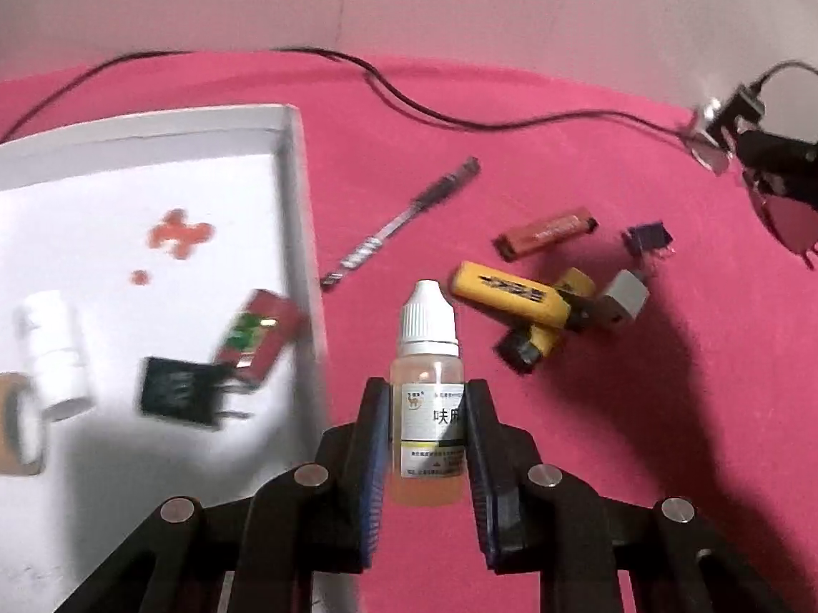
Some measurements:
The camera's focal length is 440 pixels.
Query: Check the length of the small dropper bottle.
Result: about 2.4in
